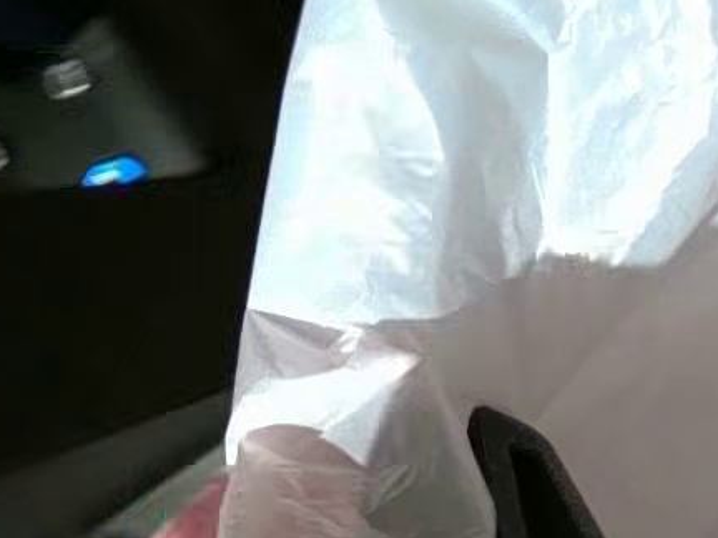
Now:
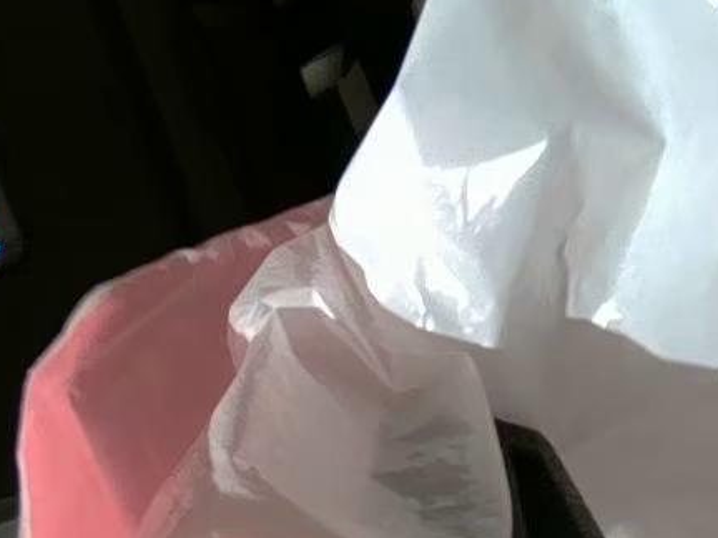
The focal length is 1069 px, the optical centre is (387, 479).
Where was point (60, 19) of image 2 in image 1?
out of view
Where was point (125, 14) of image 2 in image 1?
out of view
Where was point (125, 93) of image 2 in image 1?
[237, 30]
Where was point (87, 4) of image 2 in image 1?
out of view
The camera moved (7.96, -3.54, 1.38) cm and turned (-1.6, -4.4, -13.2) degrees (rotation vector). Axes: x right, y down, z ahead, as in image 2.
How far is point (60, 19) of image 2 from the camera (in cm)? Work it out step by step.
In image 1: out of view, so can't triangulate
Depth by eye ≈ 26.4 cm
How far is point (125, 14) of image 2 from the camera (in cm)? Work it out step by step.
In image 1: out of view, so can't triangulate
Depth by eye ≈ 28.5 cm
